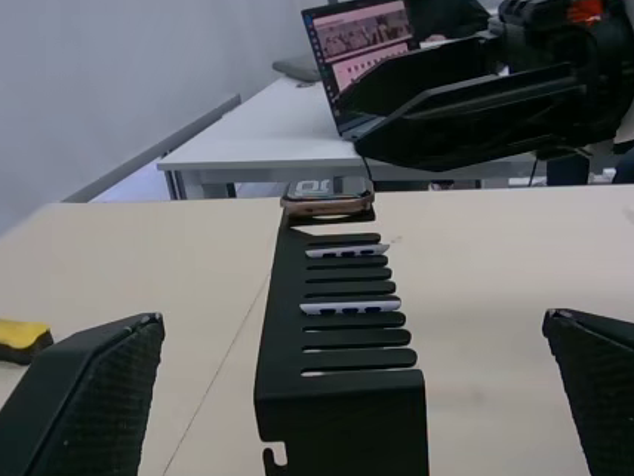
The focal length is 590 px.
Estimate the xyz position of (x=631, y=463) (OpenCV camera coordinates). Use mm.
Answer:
(43, 31, 77)

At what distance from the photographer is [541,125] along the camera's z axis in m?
0.19

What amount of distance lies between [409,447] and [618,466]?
52 millimetres

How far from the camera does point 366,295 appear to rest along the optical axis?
0.15m

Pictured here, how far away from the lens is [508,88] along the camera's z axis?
18.2cm

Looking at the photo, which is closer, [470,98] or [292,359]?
[292,359]

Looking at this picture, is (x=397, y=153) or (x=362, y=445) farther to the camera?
(x=397, y=153)

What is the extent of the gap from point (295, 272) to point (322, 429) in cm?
5.8

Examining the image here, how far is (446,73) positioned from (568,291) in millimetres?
311

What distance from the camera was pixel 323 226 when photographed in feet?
0.62

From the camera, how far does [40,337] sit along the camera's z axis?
489 millimetres

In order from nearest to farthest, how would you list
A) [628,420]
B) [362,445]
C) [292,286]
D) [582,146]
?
[628,420] < [362,445] < [292,286] < [582,146]

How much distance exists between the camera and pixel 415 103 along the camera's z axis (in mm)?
185

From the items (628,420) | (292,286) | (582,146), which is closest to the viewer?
(628,420)

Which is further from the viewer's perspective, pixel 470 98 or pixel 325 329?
pixel 470 98

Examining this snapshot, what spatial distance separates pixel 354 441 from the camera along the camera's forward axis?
0.12 m

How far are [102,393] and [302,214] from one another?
120 millimetres

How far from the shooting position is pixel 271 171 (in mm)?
1061

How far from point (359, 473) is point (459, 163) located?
0.10 m

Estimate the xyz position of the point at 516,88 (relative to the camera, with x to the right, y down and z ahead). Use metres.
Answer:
(0.061, -0.046, 0.183)

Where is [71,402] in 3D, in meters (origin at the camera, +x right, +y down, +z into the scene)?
(-0.029, 0.019, 0.066)

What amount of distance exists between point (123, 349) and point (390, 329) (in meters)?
0.07

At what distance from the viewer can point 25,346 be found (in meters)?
0.48
